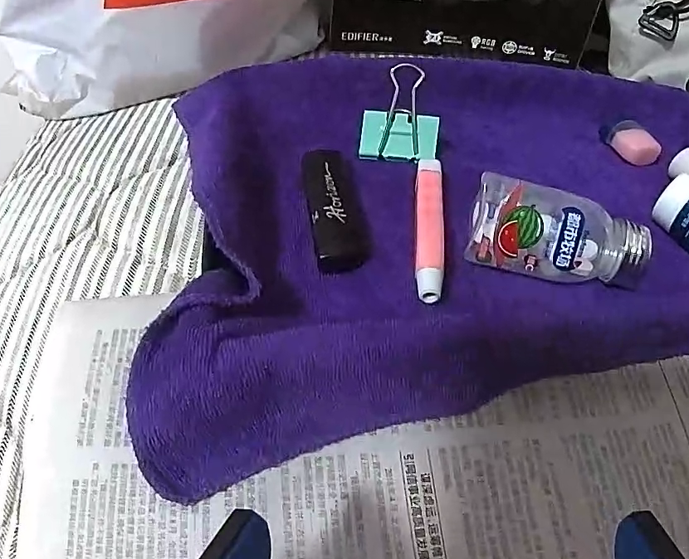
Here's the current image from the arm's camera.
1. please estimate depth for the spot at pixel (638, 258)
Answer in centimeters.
approx. 19.6 cm
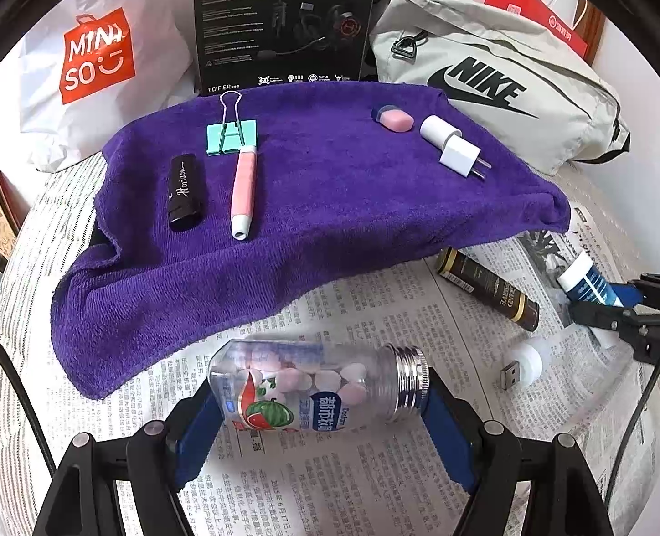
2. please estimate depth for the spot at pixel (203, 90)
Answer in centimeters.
approx. 27.7 cm
